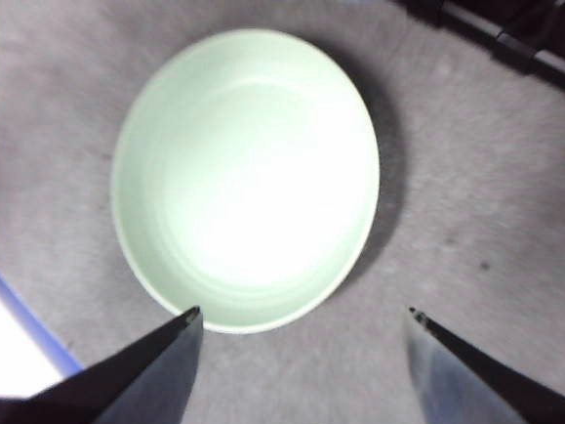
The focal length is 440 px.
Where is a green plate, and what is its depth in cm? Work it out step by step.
Location: (245, 173)
Endpoints: (244, 29), (244, 332)
Size in the image = 332 - 29 = 303 px
Actual size ≈ 20.1 cm
Depth = focal length * actual size / size in the image = 440 * 20.1 / 303 = 29.2 cm
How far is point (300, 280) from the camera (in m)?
0.299
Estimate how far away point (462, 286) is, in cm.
26.7
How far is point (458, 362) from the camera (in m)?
0.098
